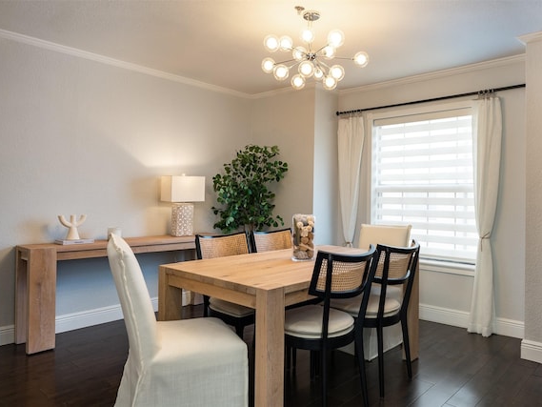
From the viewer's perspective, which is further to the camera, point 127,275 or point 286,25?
point 286,25

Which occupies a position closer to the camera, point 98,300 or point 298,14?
point 298,14

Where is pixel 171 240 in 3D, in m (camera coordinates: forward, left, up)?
(3.95, 0.96, -0.36)

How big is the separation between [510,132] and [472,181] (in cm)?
55

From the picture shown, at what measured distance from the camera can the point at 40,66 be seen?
3513mm

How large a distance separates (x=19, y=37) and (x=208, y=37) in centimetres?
154

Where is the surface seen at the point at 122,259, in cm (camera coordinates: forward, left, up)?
(181, 66, -25)

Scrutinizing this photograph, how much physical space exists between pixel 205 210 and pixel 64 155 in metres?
1.65

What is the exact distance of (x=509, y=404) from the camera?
2334 mm

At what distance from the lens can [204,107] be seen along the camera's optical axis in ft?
15.7

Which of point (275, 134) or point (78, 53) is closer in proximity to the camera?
point (78, 53)

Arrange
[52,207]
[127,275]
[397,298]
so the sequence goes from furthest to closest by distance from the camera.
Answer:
[52,207]
[397,298]
[127,275]

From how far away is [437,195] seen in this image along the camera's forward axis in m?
4.11

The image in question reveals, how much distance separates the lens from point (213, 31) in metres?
3.17

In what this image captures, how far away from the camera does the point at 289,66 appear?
3899 millimetres

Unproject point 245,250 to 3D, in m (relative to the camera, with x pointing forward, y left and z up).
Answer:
(3.26, 0.21, -0.38)

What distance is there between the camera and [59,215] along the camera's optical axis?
355 centimetres

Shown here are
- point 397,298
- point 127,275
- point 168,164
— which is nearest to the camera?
point 127,275

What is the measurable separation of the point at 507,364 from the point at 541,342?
1.13ft

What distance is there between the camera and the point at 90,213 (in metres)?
3.83

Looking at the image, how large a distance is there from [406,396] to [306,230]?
46.8 inches

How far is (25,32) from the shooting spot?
330 centimetres

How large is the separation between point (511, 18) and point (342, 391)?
281cm
